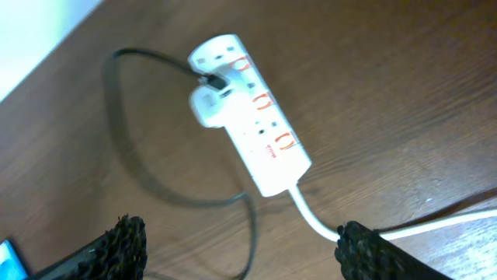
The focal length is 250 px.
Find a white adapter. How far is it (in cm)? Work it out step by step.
Pixel: (238, 108)
Opposite edges: (198, 46), (284, 190)
Apparent size = sqrt((284 - 198)^2 + (190 - 46)^2) = 168 px
Physical size ≈ 21.1 cm
Depth = focal length * physical size / apparent size = 250 * 21.1 / 168 = 31.4 cm
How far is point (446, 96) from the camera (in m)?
0.265
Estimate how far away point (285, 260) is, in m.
0.314
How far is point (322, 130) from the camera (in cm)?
30.2
